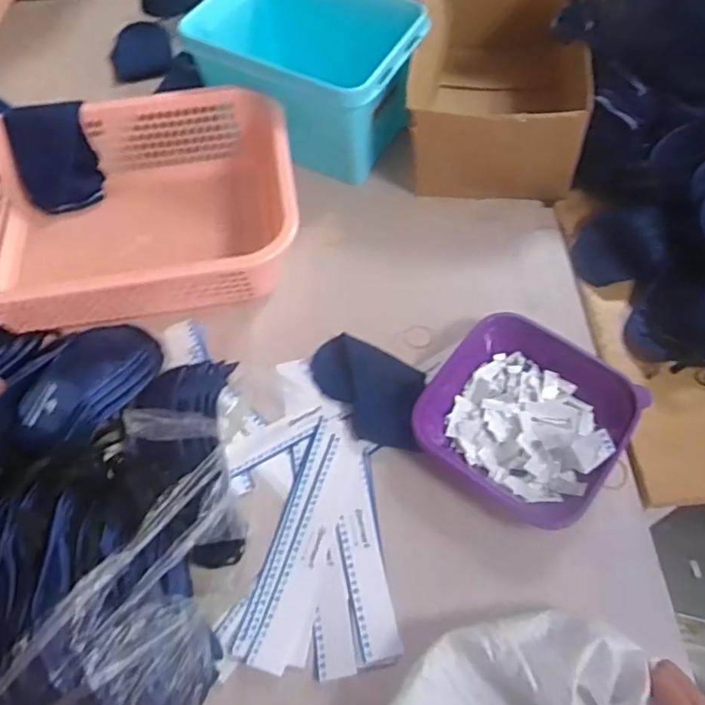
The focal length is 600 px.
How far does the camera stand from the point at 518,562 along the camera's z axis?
53.8cm

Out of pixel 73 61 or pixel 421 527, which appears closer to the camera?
pixel 421 527

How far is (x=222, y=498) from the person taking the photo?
526 millimetres

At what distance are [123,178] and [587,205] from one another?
0.613 meters

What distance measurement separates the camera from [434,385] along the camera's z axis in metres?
0.612

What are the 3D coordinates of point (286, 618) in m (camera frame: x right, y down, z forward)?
(-0.058, 0.239, 0.542)

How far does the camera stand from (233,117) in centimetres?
78.3

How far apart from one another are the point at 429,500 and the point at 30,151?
2.084 feet

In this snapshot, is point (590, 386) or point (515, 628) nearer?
point (515, 628)

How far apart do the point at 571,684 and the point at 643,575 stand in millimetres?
153

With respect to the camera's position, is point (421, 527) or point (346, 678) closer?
point (346, 678)

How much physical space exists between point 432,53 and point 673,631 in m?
0.745

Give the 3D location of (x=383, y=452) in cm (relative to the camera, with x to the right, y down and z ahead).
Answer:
(3.2, 10.1, 60.4)

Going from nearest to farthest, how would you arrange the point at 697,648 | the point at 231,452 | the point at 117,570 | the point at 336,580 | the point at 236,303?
1. the point at 117,570
2. the point at 336,580
3. the point at 231,452
4. the point at 236,303
5. the point at 697,648

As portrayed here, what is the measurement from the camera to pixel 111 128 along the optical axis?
0.780 m

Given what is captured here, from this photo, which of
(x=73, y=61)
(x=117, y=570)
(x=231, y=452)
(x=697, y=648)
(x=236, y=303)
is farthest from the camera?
(x=73, y=61)

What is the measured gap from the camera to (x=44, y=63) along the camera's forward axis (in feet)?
3.391

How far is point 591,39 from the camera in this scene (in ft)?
2.364

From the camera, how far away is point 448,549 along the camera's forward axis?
0.565 meters

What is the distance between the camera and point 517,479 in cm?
57.5

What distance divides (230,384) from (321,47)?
1.666 feet

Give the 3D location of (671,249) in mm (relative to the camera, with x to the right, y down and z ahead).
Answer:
(366, -119, 679)

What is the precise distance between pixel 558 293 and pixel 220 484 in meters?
0.434
